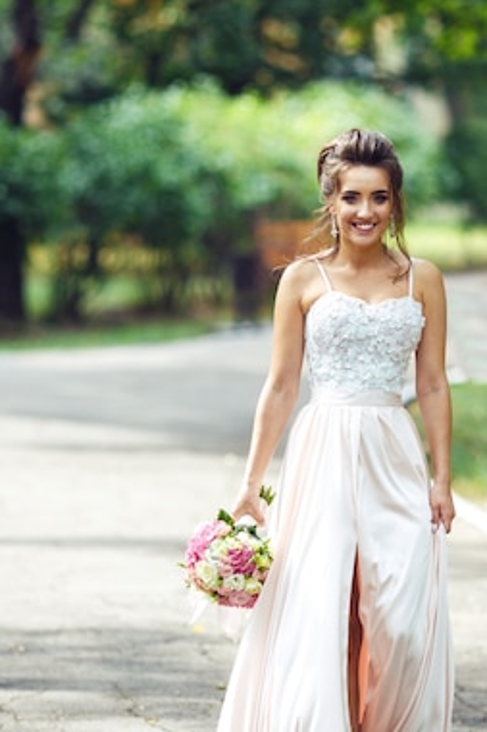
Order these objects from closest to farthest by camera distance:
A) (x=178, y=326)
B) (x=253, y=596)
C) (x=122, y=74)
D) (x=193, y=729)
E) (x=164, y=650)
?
1. (x=253, y=596)
2. (x=193, y=729)
3. (x=164, y=650)
4. (x=178, y=326)
5. (x=122, y=74)

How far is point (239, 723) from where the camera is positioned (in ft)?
17.7

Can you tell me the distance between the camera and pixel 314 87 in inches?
1279

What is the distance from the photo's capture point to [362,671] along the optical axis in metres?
5.56

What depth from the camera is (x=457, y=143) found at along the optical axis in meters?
37.5

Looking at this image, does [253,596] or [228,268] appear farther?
[228,268]

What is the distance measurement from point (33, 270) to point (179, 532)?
16.0m

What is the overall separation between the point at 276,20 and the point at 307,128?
6.27 m

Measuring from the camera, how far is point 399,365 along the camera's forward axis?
5.53 meters

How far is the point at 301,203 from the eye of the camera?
28589 mm

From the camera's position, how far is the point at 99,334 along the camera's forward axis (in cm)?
2471

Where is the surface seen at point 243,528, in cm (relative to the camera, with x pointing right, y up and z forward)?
(0, -47, 545)

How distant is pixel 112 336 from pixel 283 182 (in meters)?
5.18

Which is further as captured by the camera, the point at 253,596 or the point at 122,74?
the point at 122,74

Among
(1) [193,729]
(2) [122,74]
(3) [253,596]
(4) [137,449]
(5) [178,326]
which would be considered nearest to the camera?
(3) [253,596]

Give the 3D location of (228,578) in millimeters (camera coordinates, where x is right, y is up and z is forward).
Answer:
(-43, -600, 5339)

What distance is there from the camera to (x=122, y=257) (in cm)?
2683

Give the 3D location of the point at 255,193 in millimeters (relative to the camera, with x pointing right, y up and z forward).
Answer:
(167, 2492, 27282)

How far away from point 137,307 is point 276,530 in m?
22.1

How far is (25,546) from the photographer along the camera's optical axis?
10.2 m

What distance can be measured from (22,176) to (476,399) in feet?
30.7

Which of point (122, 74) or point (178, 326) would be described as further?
point (122, 74)

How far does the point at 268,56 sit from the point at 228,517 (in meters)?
31.1
